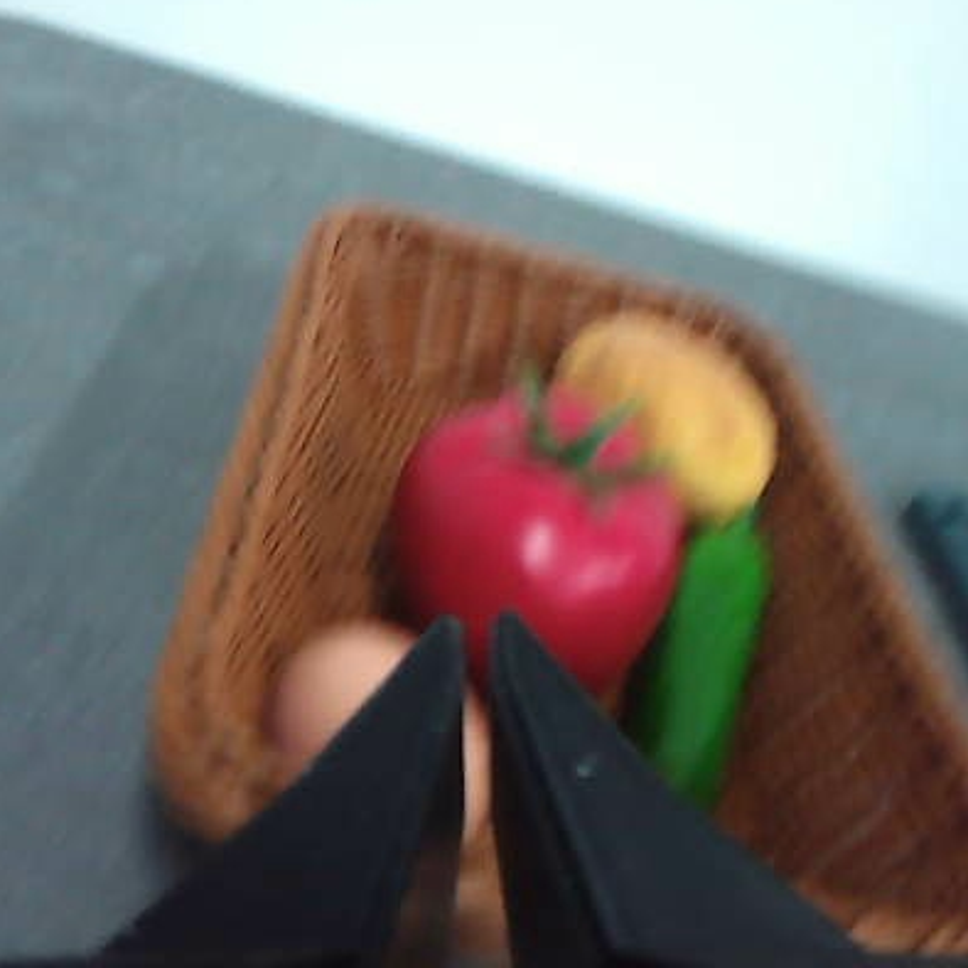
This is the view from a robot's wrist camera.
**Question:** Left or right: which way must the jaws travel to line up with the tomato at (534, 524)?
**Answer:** Right

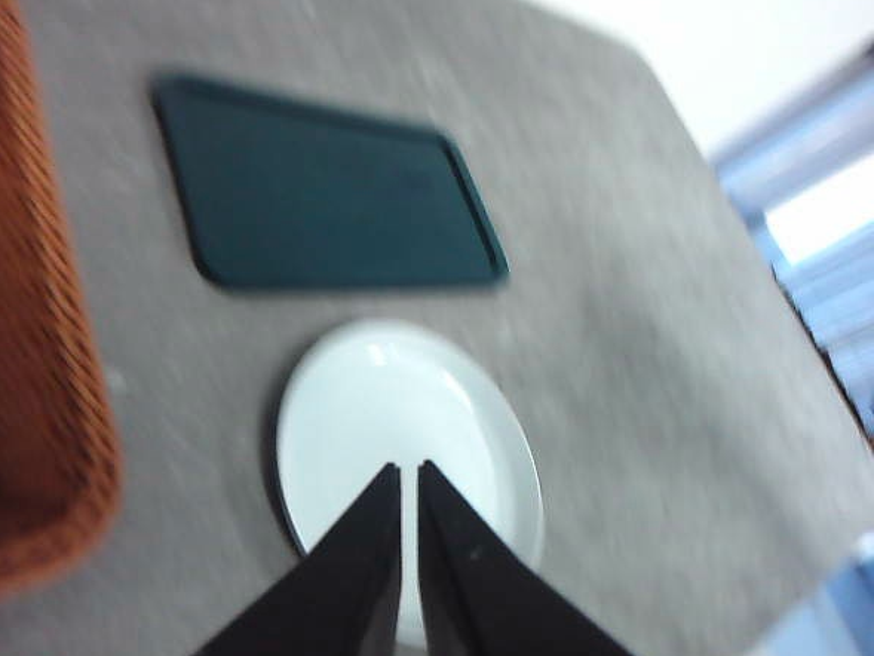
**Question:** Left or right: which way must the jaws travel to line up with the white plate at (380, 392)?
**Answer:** Left

